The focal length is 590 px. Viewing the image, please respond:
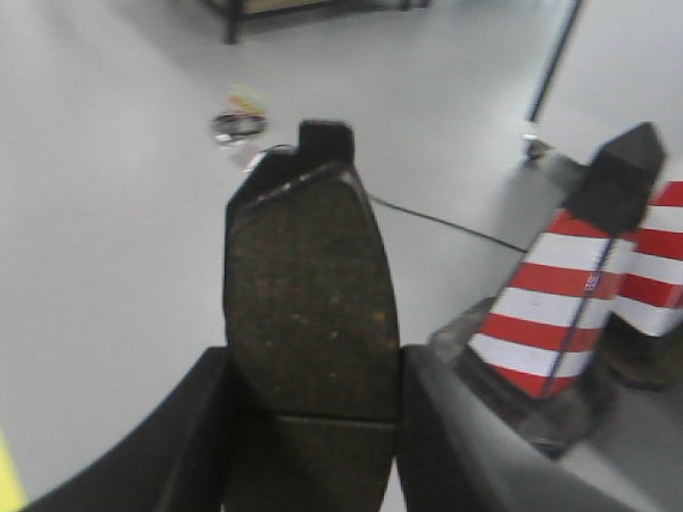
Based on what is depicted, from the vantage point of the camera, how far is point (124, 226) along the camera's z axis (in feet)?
5.519

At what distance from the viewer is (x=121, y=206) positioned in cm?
174.1

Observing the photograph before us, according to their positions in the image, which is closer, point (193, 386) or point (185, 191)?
point (193, 386)

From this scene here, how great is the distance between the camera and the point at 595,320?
120.6 cm

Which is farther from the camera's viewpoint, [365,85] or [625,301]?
[365,85]

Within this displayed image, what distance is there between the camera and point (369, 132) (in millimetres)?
2223

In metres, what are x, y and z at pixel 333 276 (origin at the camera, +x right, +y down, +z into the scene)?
(-0.002, 0.004, 0.129)

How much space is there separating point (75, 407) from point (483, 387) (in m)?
0.872

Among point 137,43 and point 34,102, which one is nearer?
point 34,102

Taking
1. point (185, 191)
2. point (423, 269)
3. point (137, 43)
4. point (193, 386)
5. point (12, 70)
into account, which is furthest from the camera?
point (137, 43)

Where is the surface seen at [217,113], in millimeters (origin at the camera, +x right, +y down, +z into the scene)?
(-469, -542, 2213)

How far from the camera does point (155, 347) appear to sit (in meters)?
1.380

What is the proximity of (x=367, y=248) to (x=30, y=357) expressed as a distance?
1401 millimetres

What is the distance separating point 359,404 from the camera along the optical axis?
13.1cm

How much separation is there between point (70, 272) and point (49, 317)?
0.155 meters

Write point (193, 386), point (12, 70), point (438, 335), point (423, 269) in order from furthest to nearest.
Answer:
1. point (12, 70)
2. point (423, 269)
3. point (438, 335)
4. point (193, 386)

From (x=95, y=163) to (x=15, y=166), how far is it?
239 mm

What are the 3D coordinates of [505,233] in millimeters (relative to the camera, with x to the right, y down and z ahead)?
(508, -71, 1854)

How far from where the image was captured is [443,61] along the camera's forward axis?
9.105ft

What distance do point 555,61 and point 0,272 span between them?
5.750 ft

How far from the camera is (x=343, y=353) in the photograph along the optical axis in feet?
0.423

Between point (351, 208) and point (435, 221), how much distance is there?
1.766 meters

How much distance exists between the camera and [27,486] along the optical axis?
111.2 cm
